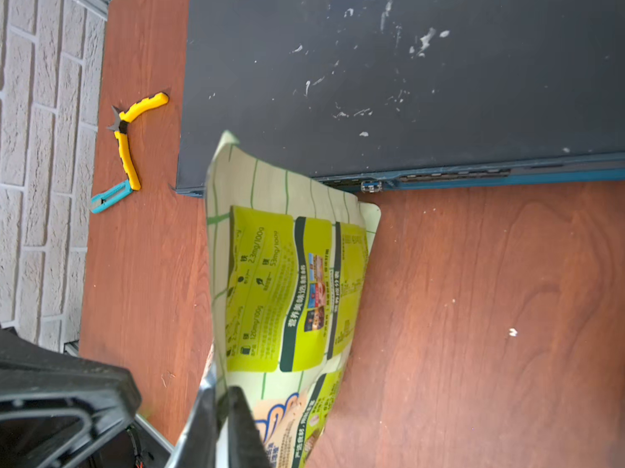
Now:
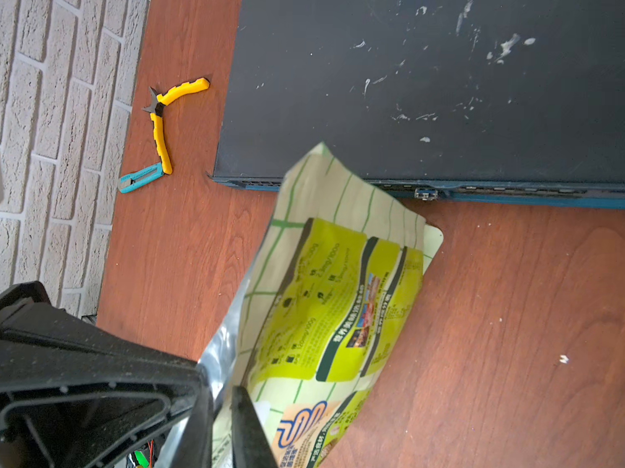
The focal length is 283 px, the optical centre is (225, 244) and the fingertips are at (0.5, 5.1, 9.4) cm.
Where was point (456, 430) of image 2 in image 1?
[426, 415]
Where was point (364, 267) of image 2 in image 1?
[300, 247]
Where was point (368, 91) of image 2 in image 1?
[310, 92]
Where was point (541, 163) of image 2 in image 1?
[466, 147]
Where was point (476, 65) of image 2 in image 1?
[401, 60]
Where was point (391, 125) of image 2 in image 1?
[331, 122]
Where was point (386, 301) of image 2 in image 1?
[337, 279]
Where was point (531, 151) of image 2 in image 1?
[457, 136]
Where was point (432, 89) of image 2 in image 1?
[365, 85]
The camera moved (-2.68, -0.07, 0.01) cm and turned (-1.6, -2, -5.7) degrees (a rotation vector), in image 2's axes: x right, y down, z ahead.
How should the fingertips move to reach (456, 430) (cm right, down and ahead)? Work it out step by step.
In image 1: (426, 415)
Lens distortion: small
Without the rotation = (426, 415) rotated by (1.6, 2, 5.7) degrees = (420, 428)
Shift in x = 420 - 456 = -36 px
Pixels from centre = 420 - 225 = 195 px
Depth = (focal length * move right - pixels from centre * move ahead) / shift = (283 * (-2.68) - 195 * 0.01) / (-36) = (-758.44 - 1.95) / (-36) = -760.39 / (-36) = 21.1 cm
Right of the camera: about 17.4 cm
Down from the camera: about 13.0 cm
Offset = (right, down, depth) - fingertips = (17.4, 13.0, 21.1) - (0.5, 5.1, 9.4) = (16.9, 7.9, 11.7) cm
Between the fingers? no
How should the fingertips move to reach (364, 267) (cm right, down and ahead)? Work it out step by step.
In image 1: (300, 247)
Lens distortion: small
Without the rotation = (300, 247) rotated by (1.6, 2, 5.7) degrees = (310, 247)
Shift in x = 310 - 364 = -54 px
Pixels from centre = 310 - 225 = 85 px
Depth = (focal length * move right - pixels from centre * move ahead) / shift = (283 * (-2.68) - 85 * 0.01) / (-54) = (-758.44 - 0.85) / (-54) = -759.29 / (-54) = 14.1 cm
Right of the camera: about 7.0 cm
Down from the camera: about 1.0 cm
Offset = (right, down, depth) - fingertips = (7.0, 1.0, 14.1) - (0.5, 5.1, 9.4) = (6.5, -4.1, 4.7) cm
Between the fingers? no
